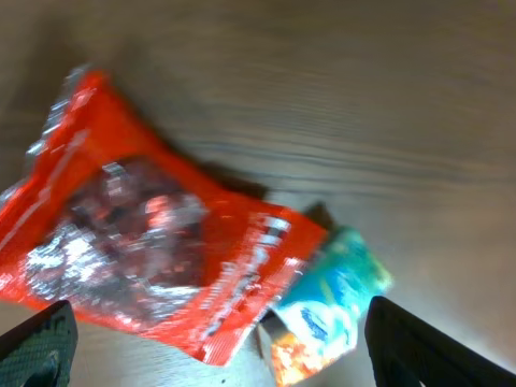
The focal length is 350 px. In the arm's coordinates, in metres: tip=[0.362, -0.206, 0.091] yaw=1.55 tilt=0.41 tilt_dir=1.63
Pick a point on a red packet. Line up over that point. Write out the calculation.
Red packet: at (135, 241)
Going straight down, the gripper lands at: (157, 206)
Error right in the image ≈ -0.011 m
Error up in the image ≈ -0.015 m
Image right, in the arm's axes = (cos(yaw), sin(yaw)) = (cos(1.55), sin(1.55)) = (0.021, 1.000)
Image up, in the arm's axes = (-sin(yaw), cos(yaw)) = (-1.000, 0.021)
Move = error right × image right + error up × image up = -0.011 × (0.021, 1.000) + (-0.015) × (-1.000, 0.021) = (0.015, -0.011) m
New position = tip + move = (0.362, -0.206) + (0.015, -0.011) = (0.377, -0.217) m
Length of the move = √(0.015² + (-0.011)²) = 0.019 m
Lined up to begin with (within 0.02 m)? 0.019 < 0.02, so yes
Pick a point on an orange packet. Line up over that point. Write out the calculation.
Orange packet: at (228, 242)
Going straight down, the gripper lands at: (157, 206)
Error right in the image ≈ 0.037 m
Error up in the image ≈ -0.028 m
Image right, in the arm's axes = (cos(yaw), sin(yaw)) = (cos(1.55), sin(1.55)) = (0.021, 1.000)
Image up, in the arm's axes = (-sin(yaw), cos(yaw)) = (-1.000, 0.021)
Move = error right × image right + error up × image up = 0.037 × (0.021, 1.000) + (-0.028) × (-1.000, 0.021) = (0.029, 0.036) m
New position = tip + move = (0.362, -0.206) + (0.029, 0.036) = (0.391, -0.170) m
Length of the move = √(0.029² + 0.036²) = 0.046 m
Lined up to begin with (within 0.02 m)? 0.046 ≥ 0.02, so no
